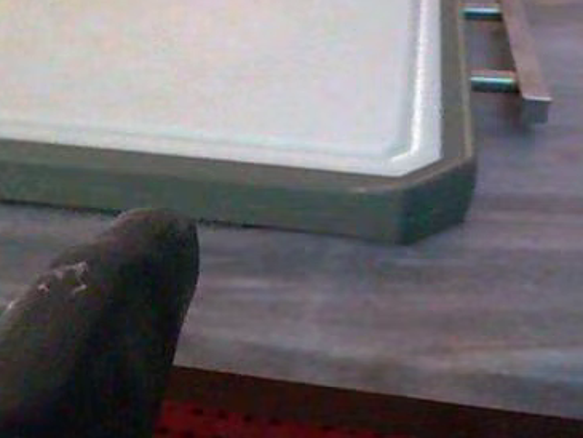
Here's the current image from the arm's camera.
Question: Give me the range from the camera to the spot at pixel (347, 207).
a) 0.088 metres
b) 0.042 metres
c) 0.384 metres
d) 0.184 metres
Answer: d

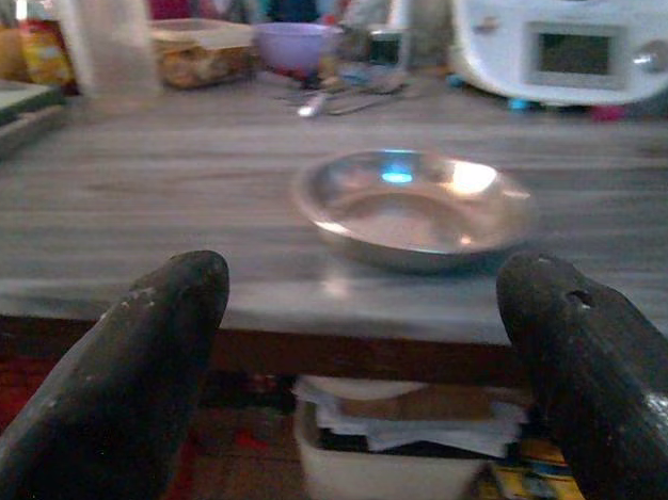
Question: Give me the range from the camera to the spot at pixel (395, 179).
a) 1.993 metres
b) 0.302 metres
c) 0.566 metres
d) 1.062 metres
Answer: b

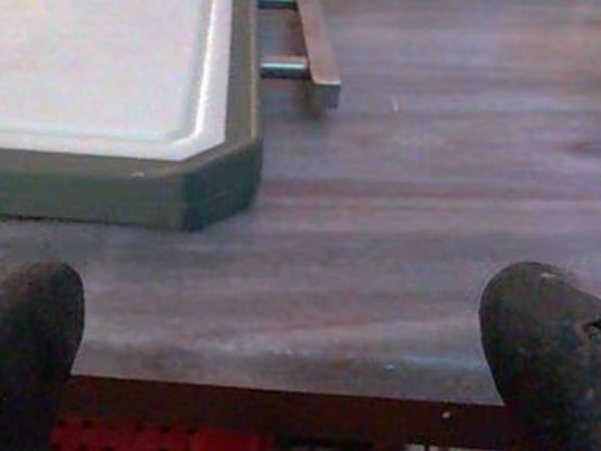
Question: Give me the range from the camera to the spot at pixel (55, 402).
a) 0.133 metres
b) 0.057 metres
c) 0.087 metres
d) 0.202 metres
Answer: c

